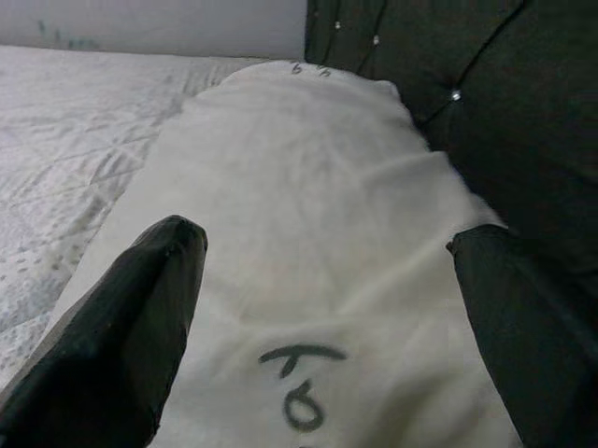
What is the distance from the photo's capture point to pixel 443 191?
24.9 cm

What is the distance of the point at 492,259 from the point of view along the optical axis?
8.3 cm

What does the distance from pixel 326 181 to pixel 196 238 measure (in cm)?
15.9

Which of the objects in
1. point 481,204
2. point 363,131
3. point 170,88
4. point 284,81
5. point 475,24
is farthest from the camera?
point 170,88

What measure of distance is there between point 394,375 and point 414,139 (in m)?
0.229

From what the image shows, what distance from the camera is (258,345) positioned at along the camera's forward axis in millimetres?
157

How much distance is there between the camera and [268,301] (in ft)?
0.563

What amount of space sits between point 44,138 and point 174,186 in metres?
0.546

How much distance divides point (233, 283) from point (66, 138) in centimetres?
64.1

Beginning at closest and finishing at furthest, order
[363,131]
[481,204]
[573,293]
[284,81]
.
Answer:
1. [573,293]
2. [481,204]
3. [363,131]
4. [284,81]

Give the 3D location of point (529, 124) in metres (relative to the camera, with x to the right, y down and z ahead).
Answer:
(0.191, -0.081, 0.320)

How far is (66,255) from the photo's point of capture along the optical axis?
1.392 ft

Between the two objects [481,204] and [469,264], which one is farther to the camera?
[481,204]

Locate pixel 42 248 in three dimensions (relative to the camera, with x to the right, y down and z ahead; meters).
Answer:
(-0.290, 0.031, 0.428)

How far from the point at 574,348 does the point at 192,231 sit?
0.078 m

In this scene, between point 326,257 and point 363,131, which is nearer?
point 326,257

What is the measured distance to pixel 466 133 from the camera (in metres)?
0.407

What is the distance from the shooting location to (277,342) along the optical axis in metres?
0.156

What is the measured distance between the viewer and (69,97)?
2.781ft

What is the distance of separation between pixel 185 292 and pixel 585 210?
0.295 metres

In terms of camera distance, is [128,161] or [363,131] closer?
[363,131]

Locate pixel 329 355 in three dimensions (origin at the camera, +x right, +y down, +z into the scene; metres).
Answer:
(0.011, 0.053, 0.151)

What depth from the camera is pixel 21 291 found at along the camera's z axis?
0.374 m
